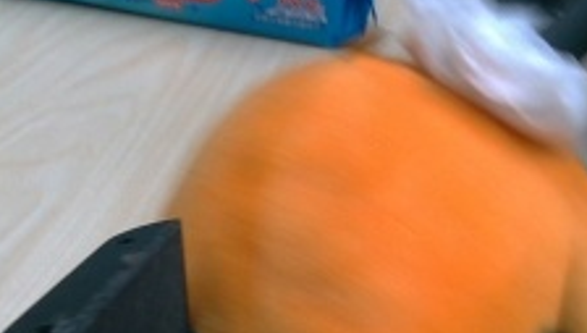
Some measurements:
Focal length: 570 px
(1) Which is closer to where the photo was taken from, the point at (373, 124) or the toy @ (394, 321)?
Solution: toy @ (394, 321)
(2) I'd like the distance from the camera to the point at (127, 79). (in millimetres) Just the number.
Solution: 273
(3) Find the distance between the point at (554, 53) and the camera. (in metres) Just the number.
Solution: 0.134
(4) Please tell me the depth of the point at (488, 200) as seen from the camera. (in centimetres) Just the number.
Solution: 11.7
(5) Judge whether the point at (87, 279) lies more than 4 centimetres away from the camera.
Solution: Yep.
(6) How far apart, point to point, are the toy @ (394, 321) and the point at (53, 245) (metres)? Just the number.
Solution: 0.144
